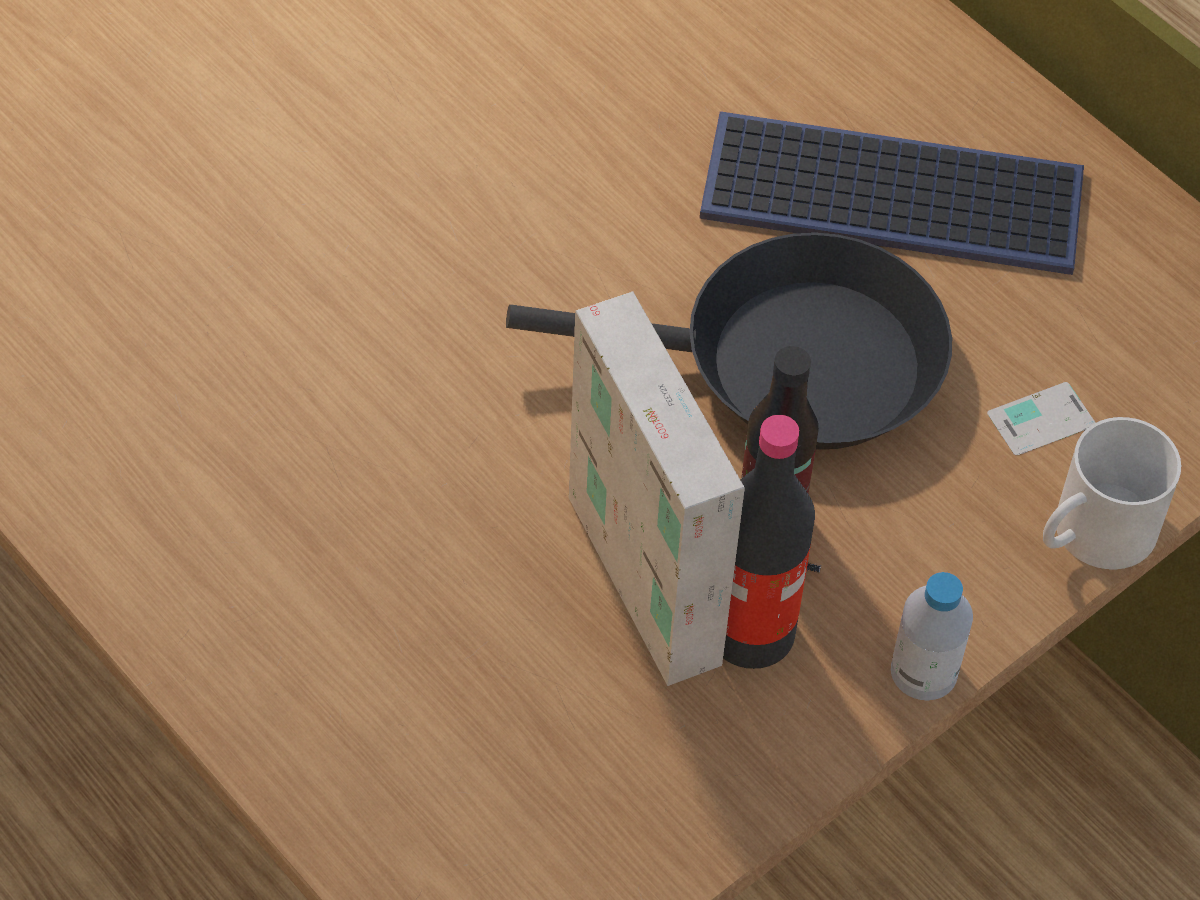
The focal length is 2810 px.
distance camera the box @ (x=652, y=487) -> 7.3 ft
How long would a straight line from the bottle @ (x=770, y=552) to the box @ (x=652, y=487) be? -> 0.4 ft
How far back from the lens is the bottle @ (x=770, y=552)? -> 7.4 ft
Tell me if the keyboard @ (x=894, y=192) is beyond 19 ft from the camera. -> no
